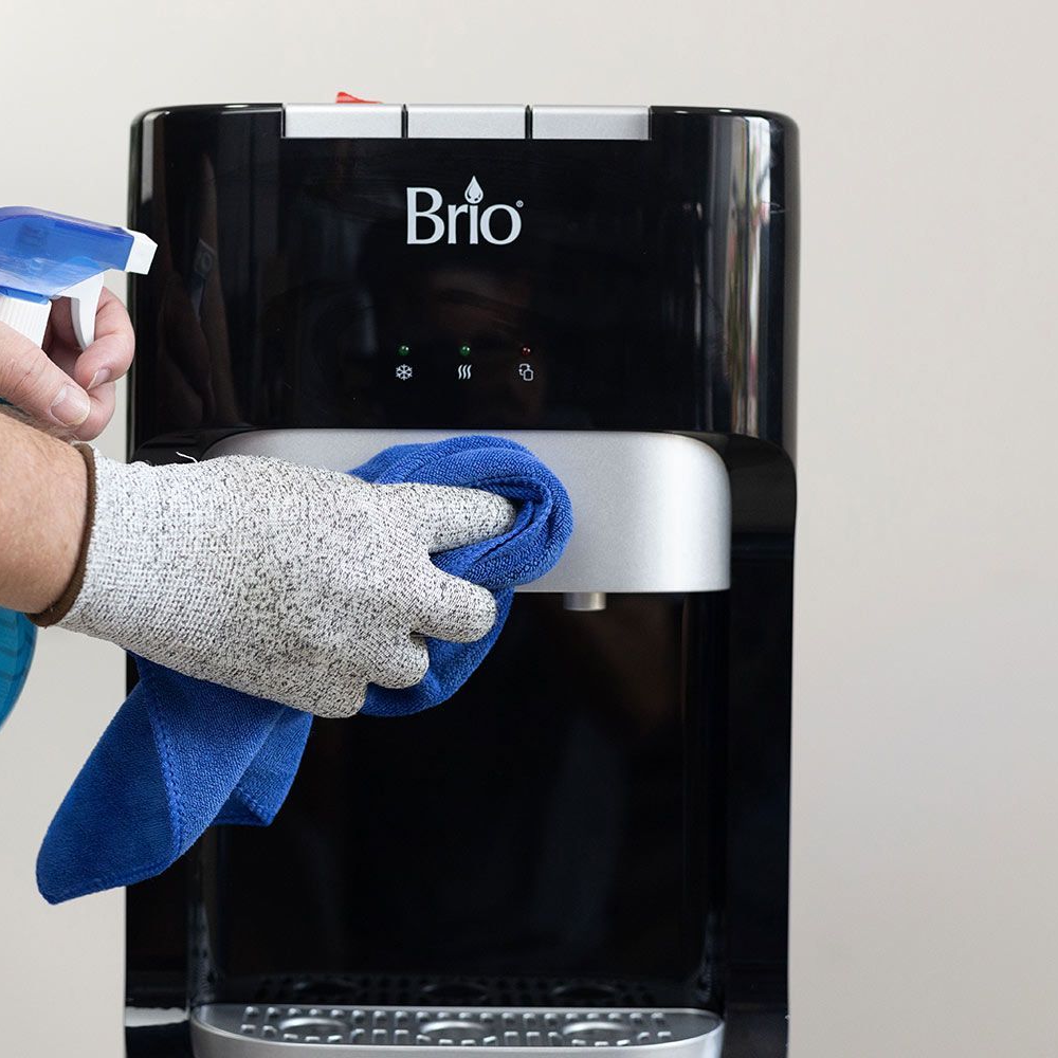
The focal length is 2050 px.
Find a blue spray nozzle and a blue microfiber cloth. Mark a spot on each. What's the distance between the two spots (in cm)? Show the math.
Blue spray nozzle: pixel (41, 263), depth ~ 90.0 cm
Blue microfiber cloth: pixel (261, 741), depth ~ 86.8 cm
Gap across the image ~ 23.0 cm
Depth gap = 90.0 - 86.8 = 3.2 cm
Distance = sqrt(gap across the image**2 + depth gap**2) = sqrt(23.0**2 + 3.2**2) = 23.2 cm
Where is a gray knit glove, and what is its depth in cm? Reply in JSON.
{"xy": [280, 576], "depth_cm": 80.6}
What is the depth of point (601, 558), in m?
0.937
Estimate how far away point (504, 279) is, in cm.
95.1
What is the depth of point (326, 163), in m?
0.951
